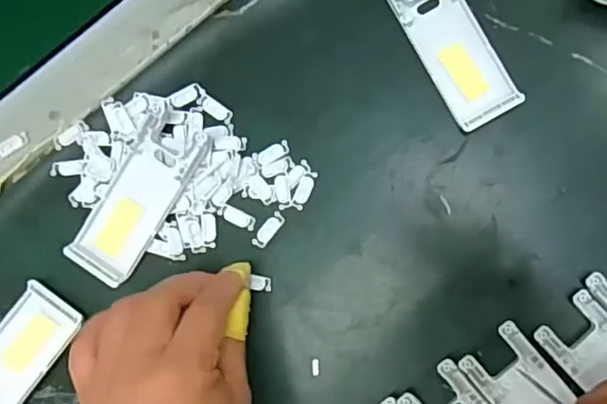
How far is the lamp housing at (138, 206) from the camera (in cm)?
33.3
